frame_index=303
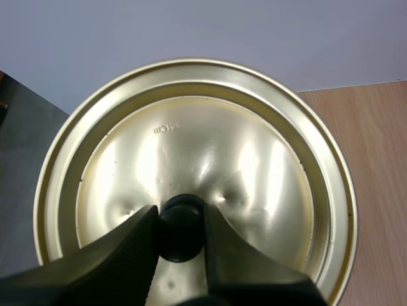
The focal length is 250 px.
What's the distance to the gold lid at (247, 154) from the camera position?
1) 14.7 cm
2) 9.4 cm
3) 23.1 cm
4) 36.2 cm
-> 1
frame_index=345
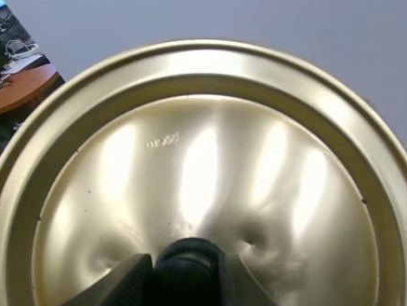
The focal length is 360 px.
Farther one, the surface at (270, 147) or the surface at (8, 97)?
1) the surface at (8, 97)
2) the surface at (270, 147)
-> 1
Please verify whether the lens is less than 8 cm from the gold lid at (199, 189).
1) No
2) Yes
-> 1
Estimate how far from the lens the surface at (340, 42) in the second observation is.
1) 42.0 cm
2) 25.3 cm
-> 1
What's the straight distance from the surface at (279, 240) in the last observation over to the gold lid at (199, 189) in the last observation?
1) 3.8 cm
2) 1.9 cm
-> 1
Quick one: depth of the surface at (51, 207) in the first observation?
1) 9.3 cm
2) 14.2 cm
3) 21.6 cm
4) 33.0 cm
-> 2
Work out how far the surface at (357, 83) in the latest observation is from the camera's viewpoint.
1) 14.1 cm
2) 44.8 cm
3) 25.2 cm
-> 2
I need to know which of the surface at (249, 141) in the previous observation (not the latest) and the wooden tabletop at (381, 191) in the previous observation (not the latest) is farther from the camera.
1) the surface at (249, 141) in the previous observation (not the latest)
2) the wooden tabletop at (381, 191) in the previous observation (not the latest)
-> 2
